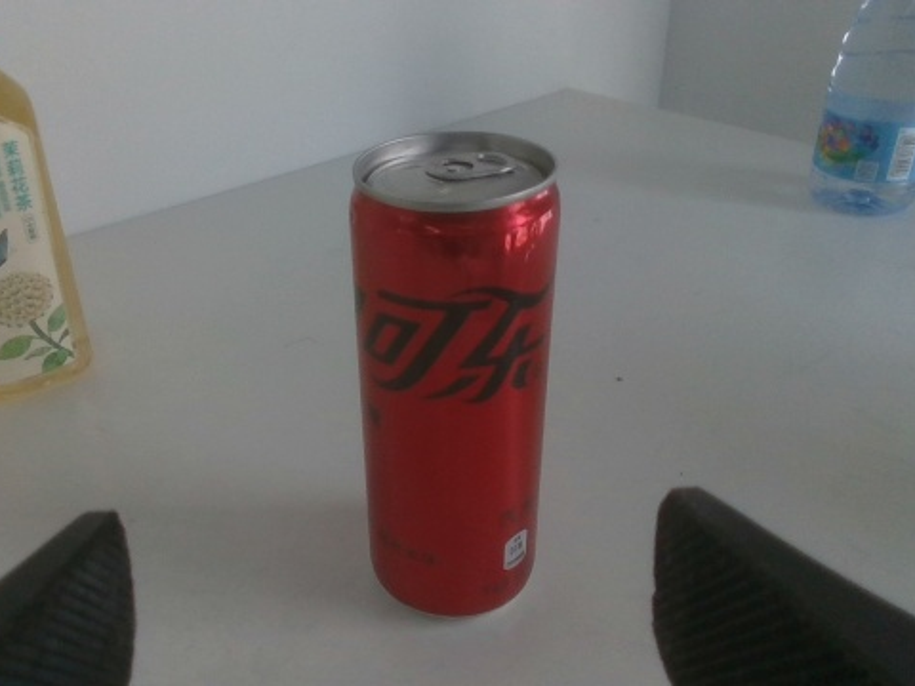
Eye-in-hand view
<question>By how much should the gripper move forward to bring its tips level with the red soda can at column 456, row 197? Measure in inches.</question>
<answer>4.4 in.</answer>
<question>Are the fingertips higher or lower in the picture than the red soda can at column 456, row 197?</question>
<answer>Lower.</answer>
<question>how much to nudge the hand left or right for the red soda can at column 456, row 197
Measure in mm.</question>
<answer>17 mm to the right.</answer>
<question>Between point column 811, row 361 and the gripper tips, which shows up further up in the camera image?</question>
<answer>Point column 811, row 361.</answer>
